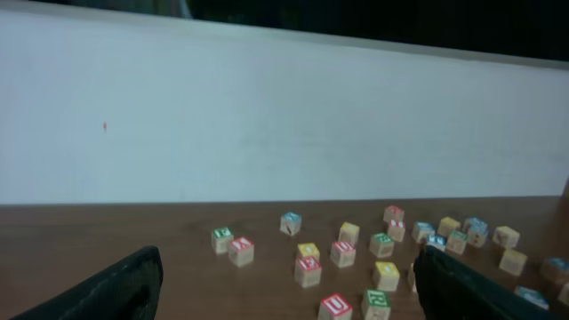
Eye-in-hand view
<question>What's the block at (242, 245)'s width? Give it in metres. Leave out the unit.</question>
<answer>0.040</answer>
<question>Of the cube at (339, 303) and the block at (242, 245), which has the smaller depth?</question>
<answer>cube</answer>
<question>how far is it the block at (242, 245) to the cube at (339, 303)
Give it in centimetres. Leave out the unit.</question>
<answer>17.4</answer>
